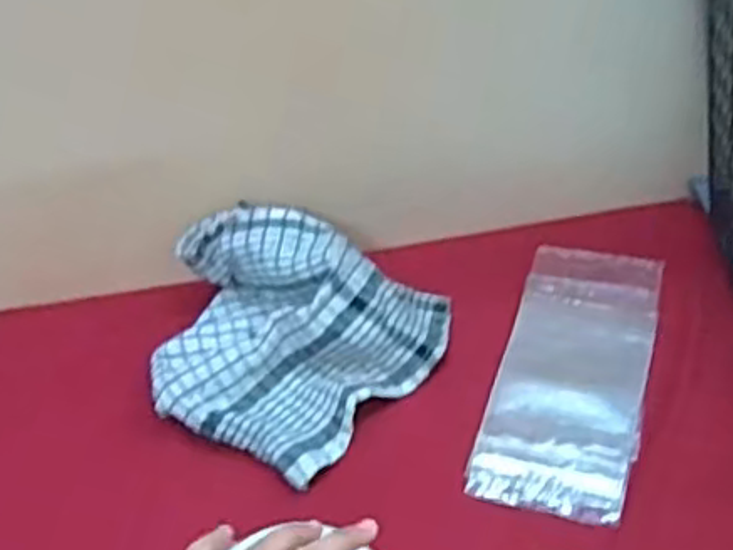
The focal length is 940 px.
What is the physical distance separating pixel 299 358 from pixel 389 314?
0.072m

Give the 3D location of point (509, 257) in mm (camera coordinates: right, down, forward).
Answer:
(114, -14, 742)

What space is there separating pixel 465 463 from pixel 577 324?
14.1cm

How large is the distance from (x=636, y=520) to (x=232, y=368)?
0.287m

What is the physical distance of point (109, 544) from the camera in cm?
74.1

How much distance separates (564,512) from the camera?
582 mm

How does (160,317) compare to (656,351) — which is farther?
(160,317)

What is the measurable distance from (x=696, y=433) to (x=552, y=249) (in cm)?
20.3

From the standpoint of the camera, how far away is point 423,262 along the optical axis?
0.741 meters

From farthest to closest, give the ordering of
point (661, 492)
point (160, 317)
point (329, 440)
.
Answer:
point (160, 317) → point (329, 440) → point (661, 492)

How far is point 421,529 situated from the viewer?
592 millimetres

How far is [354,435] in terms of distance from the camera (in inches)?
25.31

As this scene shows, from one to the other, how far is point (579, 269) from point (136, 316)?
0.351 metres

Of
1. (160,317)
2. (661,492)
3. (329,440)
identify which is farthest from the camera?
(160,317)

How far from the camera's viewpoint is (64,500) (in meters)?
0.749

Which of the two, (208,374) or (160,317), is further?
(160,317)

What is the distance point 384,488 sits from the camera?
617 millimetres

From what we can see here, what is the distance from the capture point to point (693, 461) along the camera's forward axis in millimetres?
585

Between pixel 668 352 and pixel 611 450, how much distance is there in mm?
92

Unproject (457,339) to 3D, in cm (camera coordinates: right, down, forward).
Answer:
(6.6, 4.7, 68.3)

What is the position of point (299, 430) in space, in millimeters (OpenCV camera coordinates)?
(-46, 106, 641)

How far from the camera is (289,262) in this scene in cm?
66.7

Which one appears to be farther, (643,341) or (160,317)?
(160,317)
